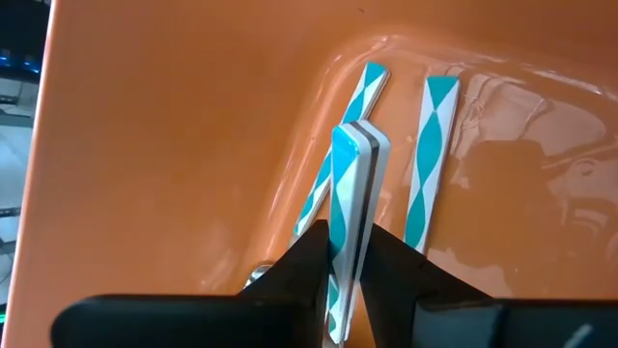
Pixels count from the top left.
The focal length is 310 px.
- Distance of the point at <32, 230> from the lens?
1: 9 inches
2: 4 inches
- 2
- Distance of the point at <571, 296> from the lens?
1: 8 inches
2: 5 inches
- 2
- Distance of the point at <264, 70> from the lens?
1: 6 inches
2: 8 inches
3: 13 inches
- 1
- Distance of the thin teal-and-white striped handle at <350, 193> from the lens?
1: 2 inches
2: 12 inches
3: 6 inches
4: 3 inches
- 4
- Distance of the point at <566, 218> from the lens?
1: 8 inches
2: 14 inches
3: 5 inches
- 3
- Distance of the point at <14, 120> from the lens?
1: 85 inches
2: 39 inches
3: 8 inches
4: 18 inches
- 1
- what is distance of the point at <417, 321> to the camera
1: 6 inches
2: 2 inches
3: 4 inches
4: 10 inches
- 2
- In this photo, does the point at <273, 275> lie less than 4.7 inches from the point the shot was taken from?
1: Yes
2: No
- 1
